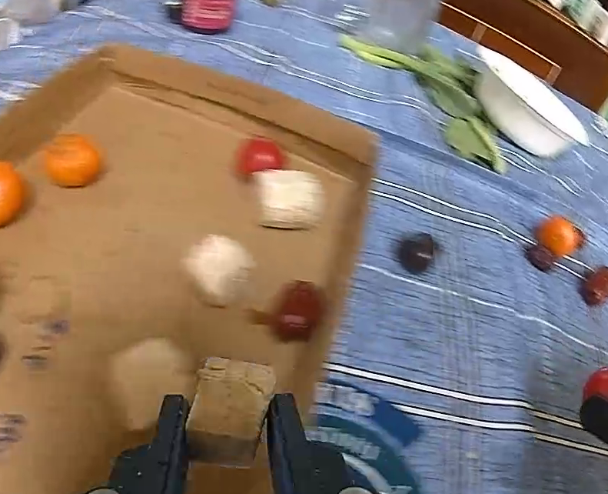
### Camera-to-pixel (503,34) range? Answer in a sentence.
The camera sees pixel (503,34) at a depth of 90.9 centimetres.

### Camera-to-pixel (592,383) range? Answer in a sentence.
The camera sees pixel (592,383) at a depth of 19.9 centimetres.

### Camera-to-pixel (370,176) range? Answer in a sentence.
The camera sees pixel (370,176) at a depth of 28.9 centimetres.

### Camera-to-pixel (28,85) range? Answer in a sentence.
The camera sees pixel (28,85) at a depth of 28.1 centimetres.

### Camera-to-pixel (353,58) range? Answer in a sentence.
The camera sees pixel (353,58) at a depth of 46.7 centimetres.

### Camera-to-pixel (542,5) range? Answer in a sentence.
The camera sees pixel (542,5) at a depth of 84.0 centimetres.

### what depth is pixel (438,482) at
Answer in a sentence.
Pixel (438,482) has a depth from the camera of 20.6 centimetres.

